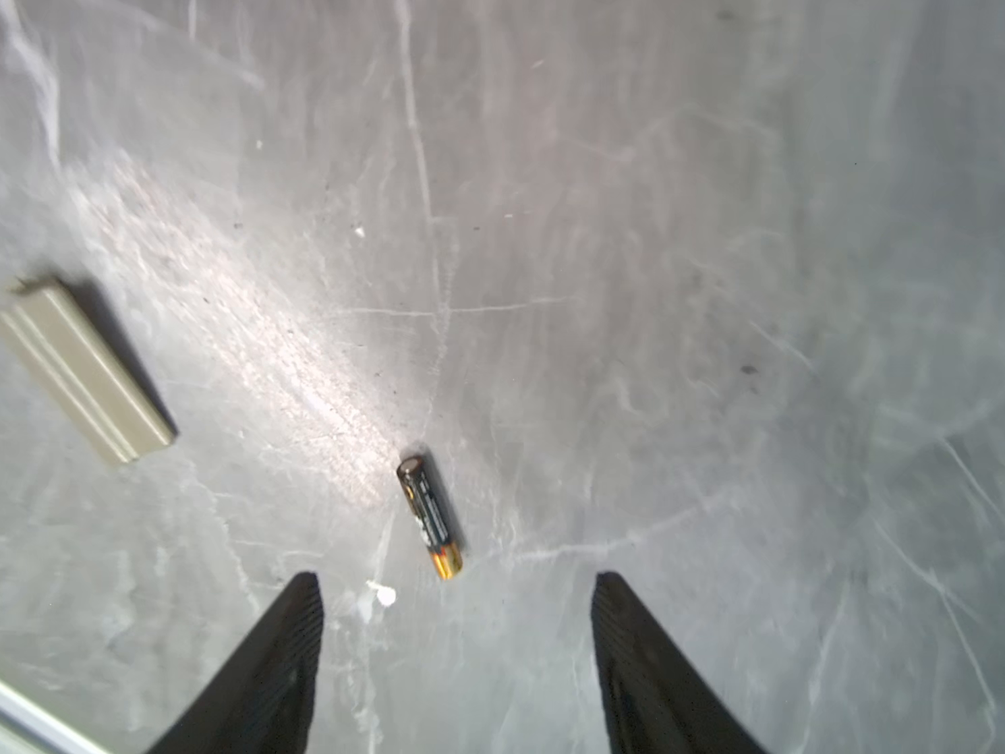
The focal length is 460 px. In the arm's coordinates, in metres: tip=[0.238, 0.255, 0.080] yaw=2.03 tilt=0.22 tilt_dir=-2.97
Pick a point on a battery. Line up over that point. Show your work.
Battery: at (410, 472)
Spot straight below the gripper: (446, 437)
Gap right in the picture ~ -0.013 m
Gap up in the picture ~ -0.011 m
Picture right, in the arm's axes = (cos(yaw), sin(yaw)) = (cos(2.03), sin(2.03)) = (-0.443, 0.896)
Picture up, in the arm's axes = (-sin(yaw), cos(yaw)) = (-0.896, -0.443)
Move = gap right * picture right + gap up * picture up = -0.013 * (-0.443, 0.896) + (-0.011) * (-0.896, -0.443) = (0.016, -0.007) m
New position = tip + move = (0.238, 0.255) + (0.016, -0.007) = (0.254, 0.248) m
Length of the move = sqrt(0.016**2 + (-0.007)**2) = 0.017 m
Lined up before the move (within 0.02 m)? 0.017 < 0.02, so yes
